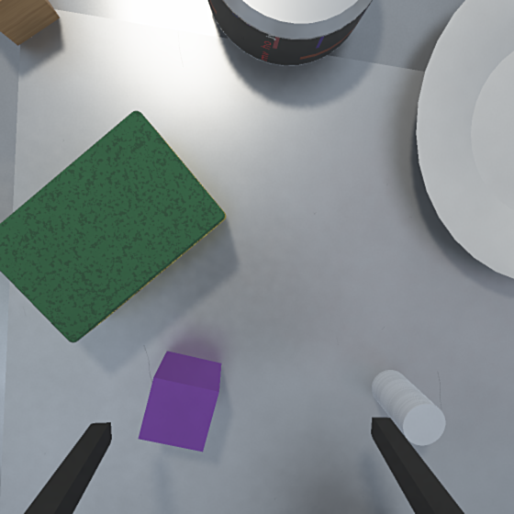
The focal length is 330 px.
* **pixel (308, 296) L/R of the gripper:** right
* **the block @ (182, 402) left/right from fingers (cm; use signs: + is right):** -3.0
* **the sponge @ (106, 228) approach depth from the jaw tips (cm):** 2.7
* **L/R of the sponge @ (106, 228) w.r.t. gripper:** left
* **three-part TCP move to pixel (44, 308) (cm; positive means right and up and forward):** [-8.8, 4.3, 2.5]
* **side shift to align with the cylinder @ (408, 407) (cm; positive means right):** 8.3
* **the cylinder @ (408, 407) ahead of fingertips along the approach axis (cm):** 2.7
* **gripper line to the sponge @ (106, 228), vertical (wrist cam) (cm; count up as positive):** 7.9
